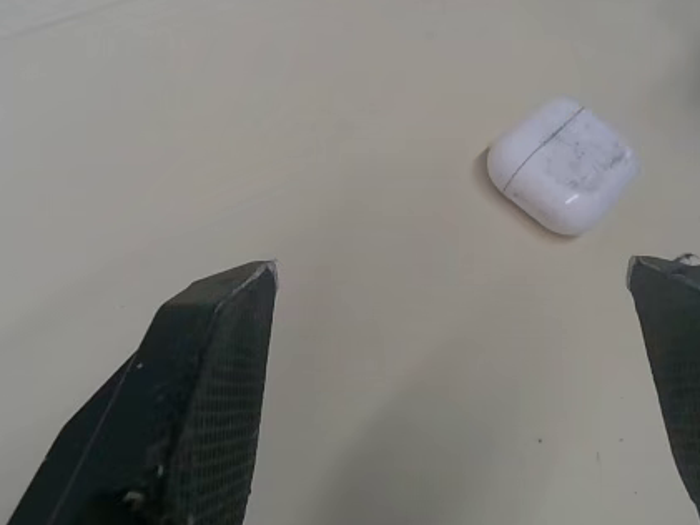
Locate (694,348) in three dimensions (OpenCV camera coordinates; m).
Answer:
(0.042, 0.011, 0.077)

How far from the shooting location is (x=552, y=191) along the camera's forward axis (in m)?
0.210

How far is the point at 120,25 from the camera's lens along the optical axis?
0.759 feet

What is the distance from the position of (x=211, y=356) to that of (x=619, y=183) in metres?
0.183

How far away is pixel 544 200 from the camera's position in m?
0.212

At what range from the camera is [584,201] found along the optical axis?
0.209m

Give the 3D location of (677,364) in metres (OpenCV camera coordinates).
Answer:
(0.043, 0.013, 0.082)

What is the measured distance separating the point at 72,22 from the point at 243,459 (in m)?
0.198

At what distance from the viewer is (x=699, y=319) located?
76mm

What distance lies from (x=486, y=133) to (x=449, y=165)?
2.4 centimetres

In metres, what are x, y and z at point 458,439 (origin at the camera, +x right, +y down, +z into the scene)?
(0.026, 0.043, 0.160)

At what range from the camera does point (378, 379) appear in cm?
16.6

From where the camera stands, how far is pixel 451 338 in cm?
18.1

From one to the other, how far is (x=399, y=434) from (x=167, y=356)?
9.8 centimetres

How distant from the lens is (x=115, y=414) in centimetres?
6.6

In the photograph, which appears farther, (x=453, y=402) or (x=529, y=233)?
(x=529, y=233)

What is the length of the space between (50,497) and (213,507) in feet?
0.055

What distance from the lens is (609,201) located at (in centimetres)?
21.4

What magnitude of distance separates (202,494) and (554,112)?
0.193m
